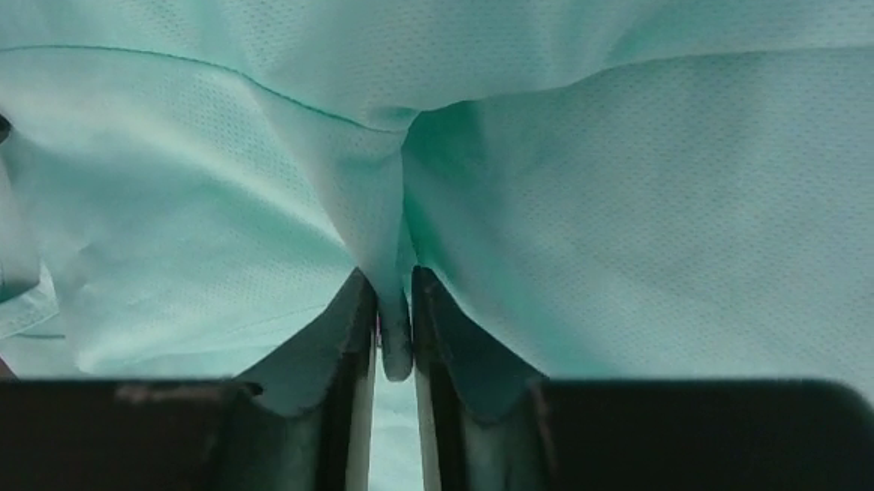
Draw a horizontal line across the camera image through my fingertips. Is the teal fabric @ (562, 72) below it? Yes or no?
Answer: no
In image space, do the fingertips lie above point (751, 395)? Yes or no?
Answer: yes
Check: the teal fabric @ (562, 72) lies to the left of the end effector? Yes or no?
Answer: no
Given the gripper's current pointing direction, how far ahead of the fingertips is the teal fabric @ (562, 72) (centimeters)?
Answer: 1.3 centimeters
